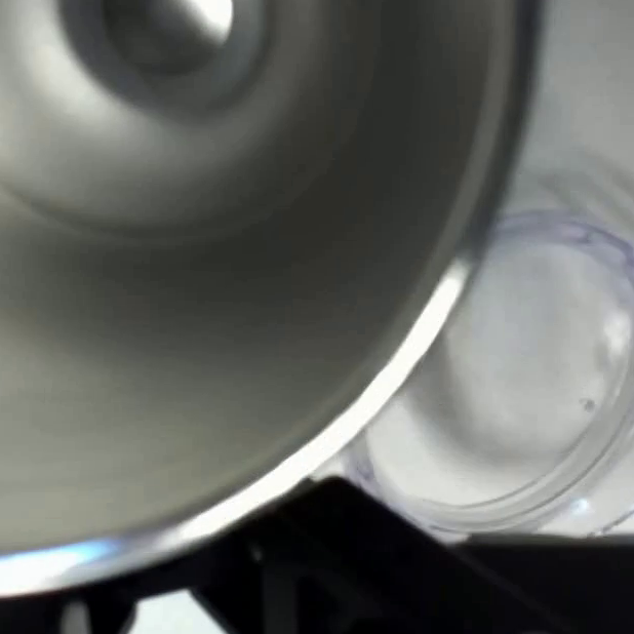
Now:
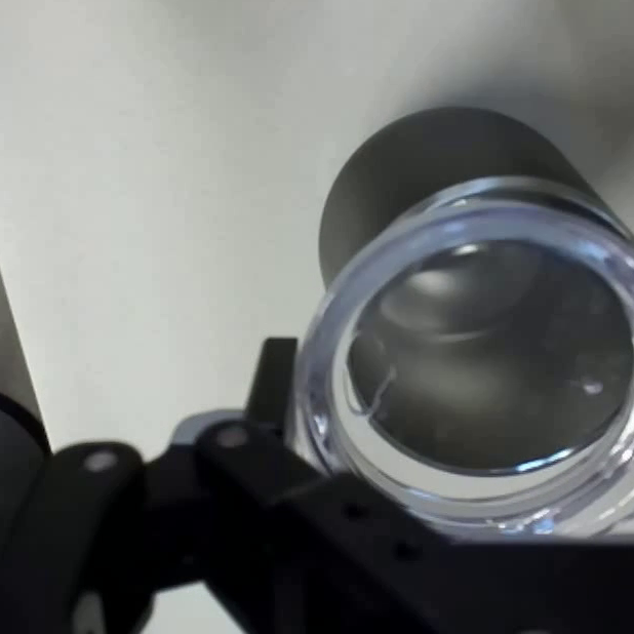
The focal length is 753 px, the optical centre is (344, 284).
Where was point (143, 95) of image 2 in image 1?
out of view
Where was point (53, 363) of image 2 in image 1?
out of view
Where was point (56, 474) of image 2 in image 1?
on the gripper
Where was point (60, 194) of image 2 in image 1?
out of view
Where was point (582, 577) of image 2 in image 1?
on the gripper
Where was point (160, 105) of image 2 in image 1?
out of view
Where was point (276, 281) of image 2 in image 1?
out of view
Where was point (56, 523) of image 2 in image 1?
on the gripper
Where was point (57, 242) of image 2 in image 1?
out of view
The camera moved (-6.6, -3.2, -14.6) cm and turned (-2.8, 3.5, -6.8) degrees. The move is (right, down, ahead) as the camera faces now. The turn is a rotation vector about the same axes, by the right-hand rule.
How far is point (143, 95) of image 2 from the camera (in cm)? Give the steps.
Match in image 1: out of view, so can't triangulate
Depth ≈ 26.7 cm
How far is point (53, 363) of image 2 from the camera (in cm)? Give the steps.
Match in image 1: out of view, so can't triangulate
Depth ≈ 30.7 cm
